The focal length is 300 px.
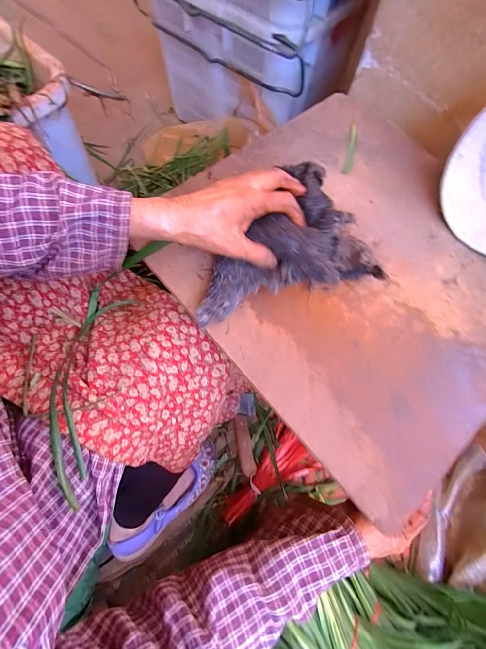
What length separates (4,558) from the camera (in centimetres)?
17.3

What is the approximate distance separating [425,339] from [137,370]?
32.6cm

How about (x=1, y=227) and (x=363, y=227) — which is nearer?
(x=1, y=227)

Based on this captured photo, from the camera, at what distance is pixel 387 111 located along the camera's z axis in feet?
1.823

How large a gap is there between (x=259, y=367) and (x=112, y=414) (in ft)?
0.534

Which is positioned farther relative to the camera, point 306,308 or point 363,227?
point 363,227

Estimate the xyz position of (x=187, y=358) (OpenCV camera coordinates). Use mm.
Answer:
(-66, 41, 361)

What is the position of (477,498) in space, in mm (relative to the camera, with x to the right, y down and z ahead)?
(468, 345, 604)

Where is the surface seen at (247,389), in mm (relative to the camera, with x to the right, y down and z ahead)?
(8, 120, 559)

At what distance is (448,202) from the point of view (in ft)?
1.307

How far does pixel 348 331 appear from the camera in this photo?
0.339 m

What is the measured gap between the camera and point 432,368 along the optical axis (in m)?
0.334

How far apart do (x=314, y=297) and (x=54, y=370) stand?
310 millimetres

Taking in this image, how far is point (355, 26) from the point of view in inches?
28.54

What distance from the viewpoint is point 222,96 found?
32.66 inches

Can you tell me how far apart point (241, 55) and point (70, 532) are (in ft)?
2.918

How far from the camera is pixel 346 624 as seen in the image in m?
0.380

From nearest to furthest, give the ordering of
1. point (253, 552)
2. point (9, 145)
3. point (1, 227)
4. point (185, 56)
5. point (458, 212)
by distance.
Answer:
point (1, 227) < point (253, 552) < point (9, 145) < point (458, 212) < point (185, 56)

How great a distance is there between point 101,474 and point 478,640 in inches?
26.53

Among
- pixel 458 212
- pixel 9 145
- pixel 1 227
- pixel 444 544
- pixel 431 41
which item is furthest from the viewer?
pixel 444 544

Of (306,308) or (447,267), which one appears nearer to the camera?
(306,308)

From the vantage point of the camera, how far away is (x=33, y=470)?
0.922ft

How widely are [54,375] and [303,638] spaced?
0.436 meters
